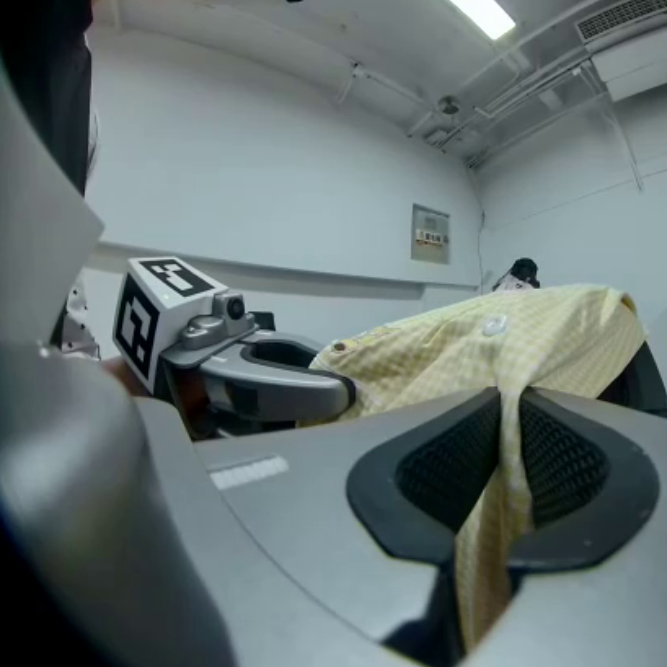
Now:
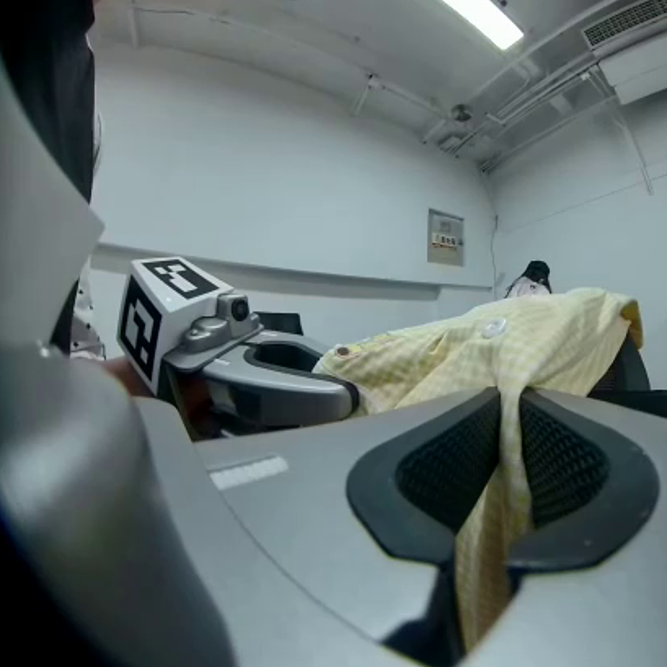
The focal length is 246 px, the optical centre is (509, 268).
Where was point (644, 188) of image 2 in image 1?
[635, 185]
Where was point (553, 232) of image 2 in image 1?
[541, 229]
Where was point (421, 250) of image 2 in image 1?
[405, 247]
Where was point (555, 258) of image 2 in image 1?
[542, 256]
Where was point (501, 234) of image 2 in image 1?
[488, 231]
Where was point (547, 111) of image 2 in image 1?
[536, 106]
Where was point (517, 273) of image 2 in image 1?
[503, 271]
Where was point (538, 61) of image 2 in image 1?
[529, 54]
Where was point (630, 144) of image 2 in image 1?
[621, 141]
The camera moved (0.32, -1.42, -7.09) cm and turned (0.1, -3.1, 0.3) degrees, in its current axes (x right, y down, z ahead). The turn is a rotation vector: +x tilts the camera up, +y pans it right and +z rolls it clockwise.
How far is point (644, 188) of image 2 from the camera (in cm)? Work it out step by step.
Match in image 1: (635, 185)
Lens distortion: too large to triangulate
Estimated depth ~ 192.7 cm
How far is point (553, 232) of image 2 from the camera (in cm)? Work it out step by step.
Match in image 1: (541, 229)
Lens distortion: small
Without the rotation = (541, 229) rotated by (-0.1, 3.1, -0.3) degrees = (554, 229)
Shift in y = 229 - 232 = -3 px, too small to triangulate
Estimated depth ~ 252.0 cm
